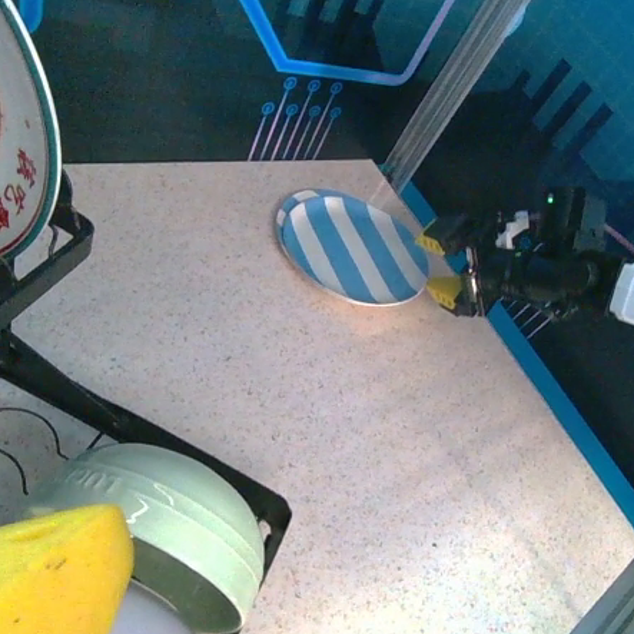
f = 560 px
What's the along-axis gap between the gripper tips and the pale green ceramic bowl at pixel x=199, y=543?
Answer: 6.0 inches
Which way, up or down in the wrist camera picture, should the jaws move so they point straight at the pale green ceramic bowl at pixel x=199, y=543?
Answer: down
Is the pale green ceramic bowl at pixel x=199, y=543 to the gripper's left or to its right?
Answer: left
